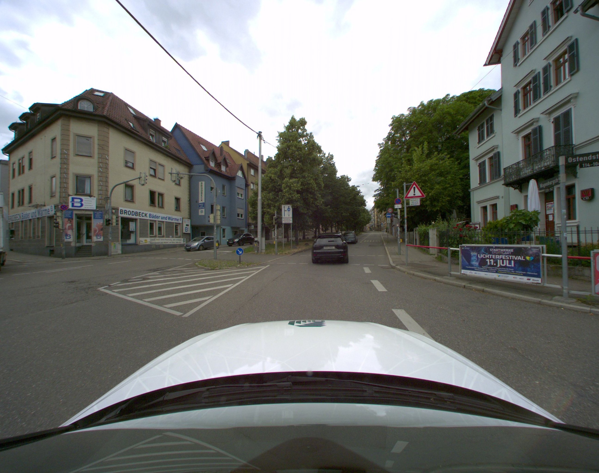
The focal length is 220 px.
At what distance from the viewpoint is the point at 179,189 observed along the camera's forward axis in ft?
93.1

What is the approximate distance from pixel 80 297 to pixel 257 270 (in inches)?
222

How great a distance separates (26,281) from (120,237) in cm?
1402

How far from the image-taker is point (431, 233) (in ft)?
45.1

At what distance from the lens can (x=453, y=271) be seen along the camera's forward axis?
27.4ft

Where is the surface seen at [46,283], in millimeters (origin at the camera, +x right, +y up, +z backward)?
(-8824, -1641, -7688)

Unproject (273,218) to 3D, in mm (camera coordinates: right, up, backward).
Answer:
(-2790, 1509, -20518)

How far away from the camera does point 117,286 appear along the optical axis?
278 inches

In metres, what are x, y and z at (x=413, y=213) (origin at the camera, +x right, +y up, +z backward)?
(11.66, 2.31, -23.82)

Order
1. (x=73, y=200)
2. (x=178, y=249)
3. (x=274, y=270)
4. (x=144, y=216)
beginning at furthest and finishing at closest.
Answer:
(x=178, y=249) → (x=144, y=216) → (x=73, y=200) → (x=274, y=270)

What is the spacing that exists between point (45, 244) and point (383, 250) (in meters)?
28.9

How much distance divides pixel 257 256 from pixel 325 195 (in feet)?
51.7

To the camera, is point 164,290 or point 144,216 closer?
point 164,290

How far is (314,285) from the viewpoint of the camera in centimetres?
701

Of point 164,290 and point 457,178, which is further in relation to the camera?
point 457,178

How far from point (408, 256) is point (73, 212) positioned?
25.4 metres

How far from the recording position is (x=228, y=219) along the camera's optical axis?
113ft

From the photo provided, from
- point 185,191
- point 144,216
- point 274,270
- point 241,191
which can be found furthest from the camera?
point 241,191

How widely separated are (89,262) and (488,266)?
21.0 metres

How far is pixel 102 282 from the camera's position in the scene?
7925mm

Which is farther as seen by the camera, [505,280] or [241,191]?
[241,191]

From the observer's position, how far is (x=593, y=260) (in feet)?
15.4

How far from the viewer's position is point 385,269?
32.4ft
